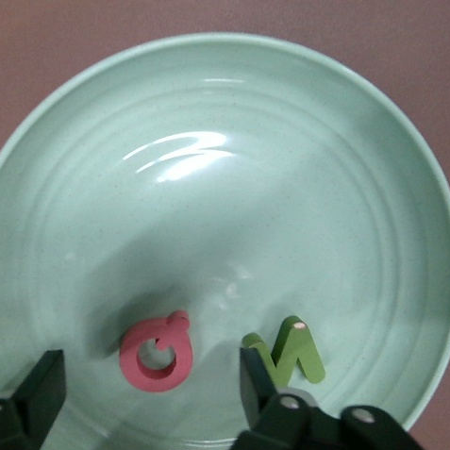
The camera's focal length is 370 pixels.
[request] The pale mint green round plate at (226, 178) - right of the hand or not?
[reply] yes
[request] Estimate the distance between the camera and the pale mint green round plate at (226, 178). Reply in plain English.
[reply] Close to 6.2in.
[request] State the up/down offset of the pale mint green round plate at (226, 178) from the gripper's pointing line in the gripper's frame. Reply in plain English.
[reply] That's 3.2in up, gripper frame.
